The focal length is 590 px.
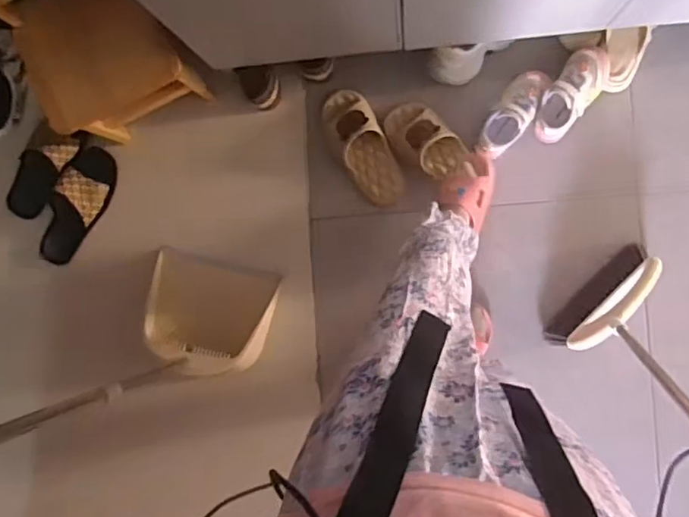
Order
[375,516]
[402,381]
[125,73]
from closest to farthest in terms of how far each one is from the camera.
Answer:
[375,516], [402,381], [125,73]

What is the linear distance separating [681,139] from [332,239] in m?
0.746

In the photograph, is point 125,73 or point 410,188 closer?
point 125,73

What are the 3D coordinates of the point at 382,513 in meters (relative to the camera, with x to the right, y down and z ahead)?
(0.024, 0.161, 0.376)

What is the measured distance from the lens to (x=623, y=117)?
3.846 ft

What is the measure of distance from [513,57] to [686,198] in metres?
0.461

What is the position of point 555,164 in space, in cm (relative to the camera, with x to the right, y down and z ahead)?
(43.3, -19.3, 120.1)

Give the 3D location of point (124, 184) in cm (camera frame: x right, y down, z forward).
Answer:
(-47.9, -16.1, 129.4)

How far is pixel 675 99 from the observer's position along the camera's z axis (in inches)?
46.37

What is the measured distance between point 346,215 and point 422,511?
909mm

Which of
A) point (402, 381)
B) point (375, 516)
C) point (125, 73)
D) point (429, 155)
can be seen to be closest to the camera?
point (375, 516)

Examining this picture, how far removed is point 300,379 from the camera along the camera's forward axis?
126.8 cm

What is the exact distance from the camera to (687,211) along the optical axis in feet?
3.944

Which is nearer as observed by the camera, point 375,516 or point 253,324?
point 375,516

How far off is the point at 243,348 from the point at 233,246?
0.722ft

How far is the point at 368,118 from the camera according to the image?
1179 mm

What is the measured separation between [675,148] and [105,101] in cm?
110.8

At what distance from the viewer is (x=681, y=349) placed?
3.924ft

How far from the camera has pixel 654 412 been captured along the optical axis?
1156mm

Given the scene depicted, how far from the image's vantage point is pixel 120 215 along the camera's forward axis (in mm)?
1307

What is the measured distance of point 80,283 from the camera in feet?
4.316

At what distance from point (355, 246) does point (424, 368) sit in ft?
2.418

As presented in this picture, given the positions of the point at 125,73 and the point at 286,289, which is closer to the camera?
the point at 125,73
